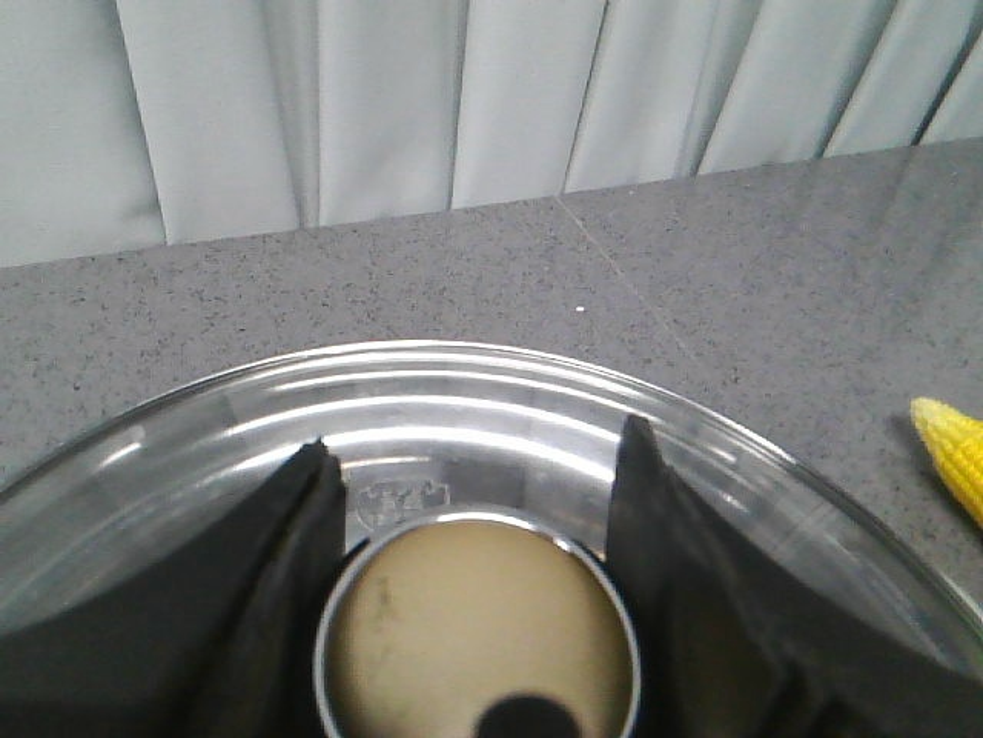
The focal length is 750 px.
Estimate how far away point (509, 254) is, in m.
0.510
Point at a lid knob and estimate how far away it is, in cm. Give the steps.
Position in the image: (478, 637)
Edges: (320, 622), (630, 622)
Span in the image = 630 − 320 = 310 px
Real span ≈ 4.0 cm
Depth = focal length × real span / span in the image = 750 × 4.0 / 310 = 9.7 cm
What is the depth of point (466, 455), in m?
0.213
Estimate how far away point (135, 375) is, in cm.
38.8
